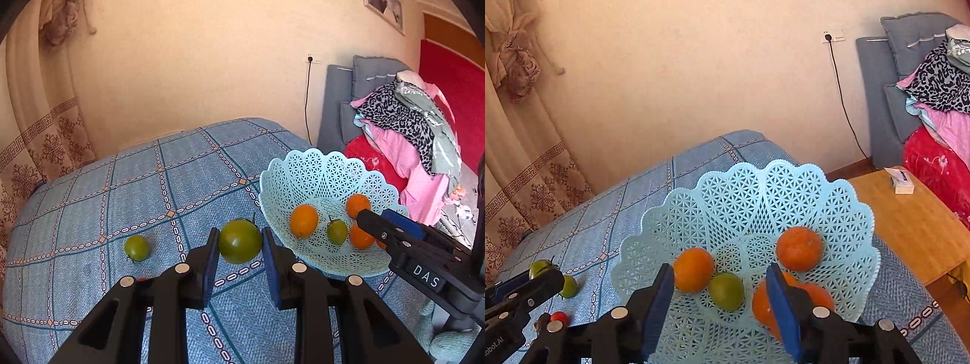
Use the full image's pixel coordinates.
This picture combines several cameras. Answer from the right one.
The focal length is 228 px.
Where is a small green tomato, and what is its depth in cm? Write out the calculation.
Pixel: (726, 290)
Edge pixels: (708, 292), (744, 292)
Apparent size = 744 - 708 = 36 px
True size ~ 2.8 cm
Distance = focal length * true size / apparent size = 228 * 2.8 / 36 = 17.7 cm
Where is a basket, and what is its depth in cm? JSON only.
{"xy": [746, 199], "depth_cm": 25.2}
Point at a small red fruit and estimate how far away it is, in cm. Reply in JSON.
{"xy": [560, 316], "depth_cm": 22.3}
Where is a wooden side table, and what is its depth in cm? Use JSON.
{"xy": [905, 221], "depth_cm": 62.0}
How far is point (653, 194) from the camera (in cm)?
40.3
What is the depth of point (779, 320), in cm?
9.0
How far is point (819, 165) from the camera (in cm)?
128.1
